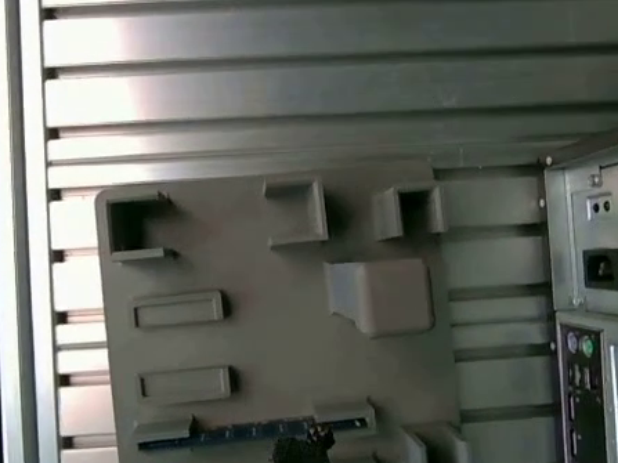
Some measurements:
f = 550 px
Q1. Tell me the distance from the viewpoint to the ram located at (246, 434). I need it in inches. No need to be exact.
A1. The camera is 13 inches from the ram located at (246, 434).

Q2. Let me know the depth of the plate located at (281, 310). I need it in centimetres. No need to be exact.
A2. Depth: 34 centimetres.

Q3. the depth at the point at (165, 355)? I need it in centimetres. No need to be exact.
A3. The point at (165, 355) sits about 33 centimetres away.

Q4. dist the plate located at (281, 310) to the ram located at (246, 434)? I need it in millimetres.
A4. approx 78 millimetres

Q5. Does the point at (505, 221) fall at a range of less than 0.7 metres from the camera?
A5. Yes.

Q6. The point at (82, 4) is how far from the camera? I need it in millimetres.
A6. Around 352 millimetres.

